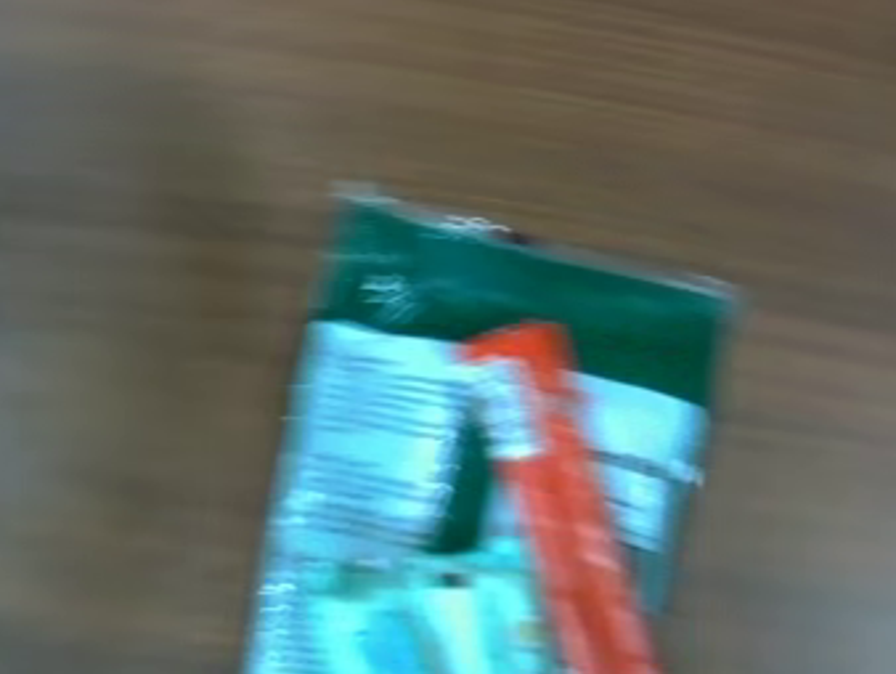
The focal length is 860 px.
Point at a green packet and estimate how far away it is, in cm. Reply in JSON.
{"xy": [388, 513], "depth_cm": 28.2}
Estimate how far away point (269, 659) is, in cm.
27.3
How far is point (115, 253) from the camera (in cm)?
29.3
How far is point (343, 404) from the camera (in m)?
0.282
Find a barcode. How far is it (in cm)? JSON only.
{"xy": [499, 386], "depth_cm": 27.4}
